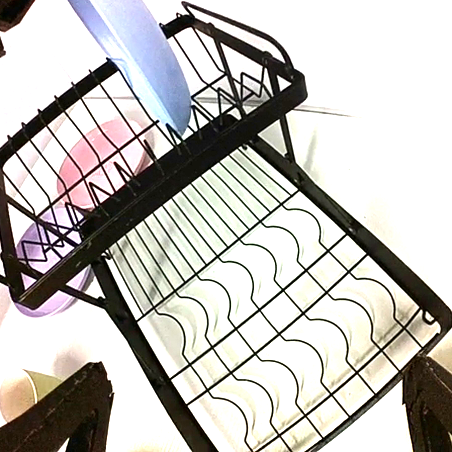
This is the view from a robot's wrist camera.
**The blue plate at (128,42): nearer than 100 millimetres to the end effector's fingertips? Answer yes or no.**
no

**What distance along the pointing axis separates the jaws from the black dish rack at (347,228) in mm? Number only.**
276

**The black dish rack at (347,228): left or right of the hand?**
right

